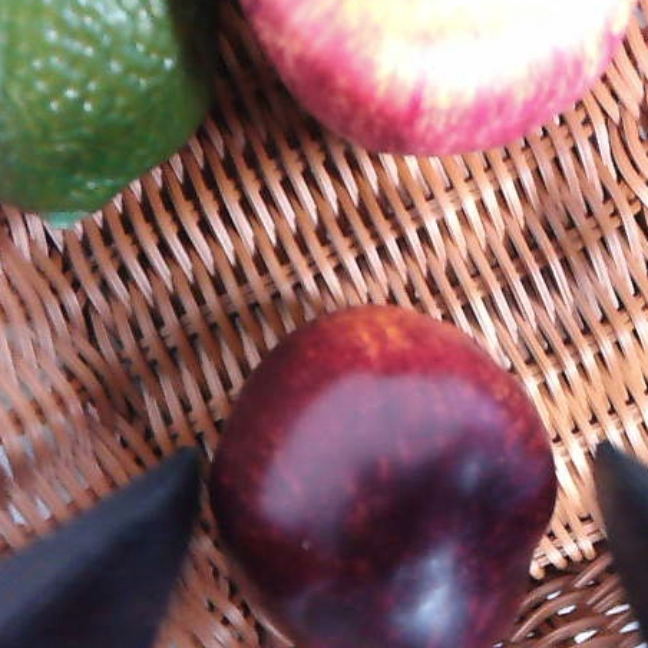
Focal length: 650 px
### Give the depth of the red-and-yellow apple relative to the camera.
roughly 9.1 cm

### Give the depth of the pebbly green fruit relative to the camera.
roughly 10.2 cm

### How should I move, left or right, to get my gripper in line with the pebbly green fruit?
left

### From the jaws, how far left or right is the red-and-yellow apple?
0.4 cm right

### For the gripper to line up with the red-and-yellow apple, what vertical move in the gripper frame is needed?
7.4 cm up

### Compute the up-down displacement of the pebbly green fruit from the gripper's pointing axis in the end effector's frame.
6.9 cm up

